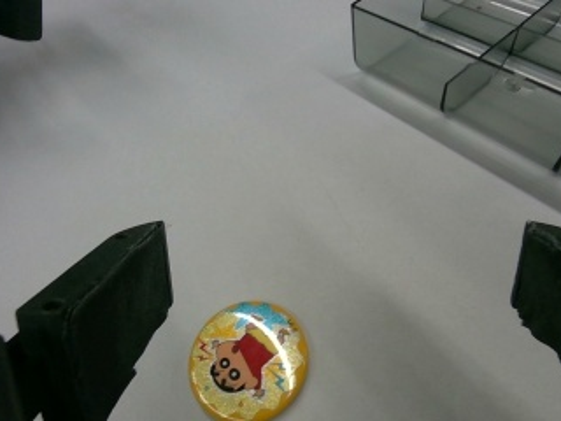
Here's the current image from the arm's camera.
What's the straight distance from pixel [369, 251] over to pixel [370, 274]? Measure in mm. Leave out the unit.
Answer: 11
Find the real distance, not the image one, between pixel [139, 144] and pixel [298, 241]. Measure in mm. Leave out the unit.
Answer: 117
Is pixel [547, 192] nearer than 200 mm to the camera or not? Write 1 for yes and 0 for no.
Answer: 1
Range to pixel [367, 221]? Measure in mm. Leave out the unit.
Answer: 169
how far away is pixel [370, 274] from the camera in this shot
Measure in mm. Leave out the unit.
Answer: 154
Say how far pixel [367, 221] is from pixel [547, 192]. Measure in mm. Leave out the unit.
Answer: 81
